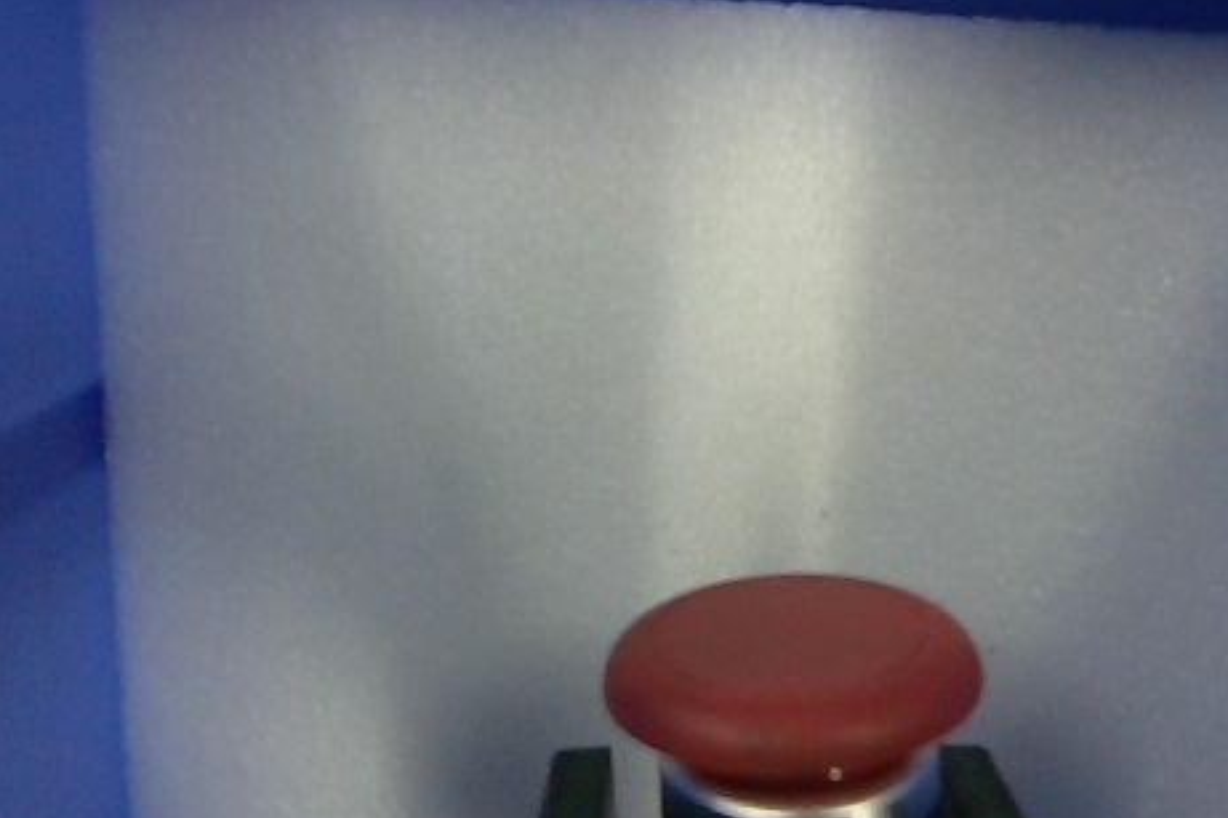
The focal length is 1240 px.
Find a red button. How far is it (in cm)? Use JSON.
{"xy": [784, 683], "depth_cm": 13.5}
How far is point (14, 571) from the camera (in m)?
0.148
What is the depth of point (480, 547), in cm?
16.9
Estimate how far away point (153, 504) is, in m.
0.168
